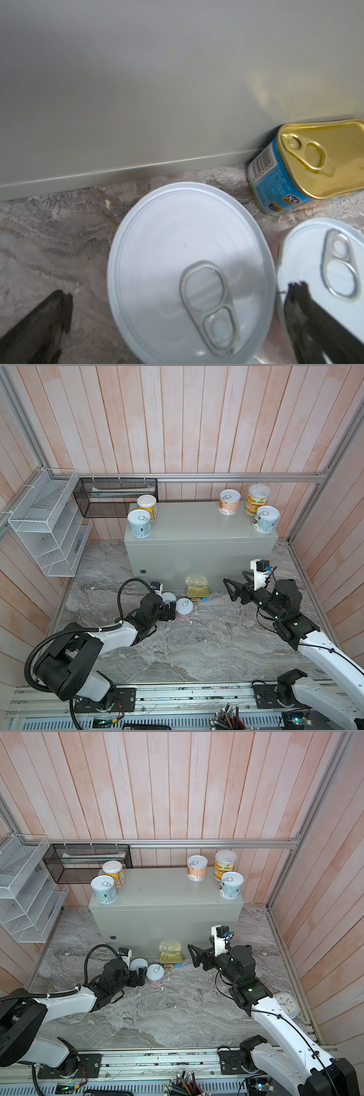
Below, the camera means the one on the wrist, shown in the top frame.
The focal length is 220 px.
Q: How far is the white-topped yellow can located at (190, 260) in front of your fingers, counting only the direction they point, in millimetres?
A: 11
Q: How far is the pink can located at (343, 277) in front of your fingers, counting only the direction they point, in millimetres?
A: 15
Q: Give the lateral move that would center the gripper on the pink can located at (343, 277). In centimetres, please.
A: right: 8.7
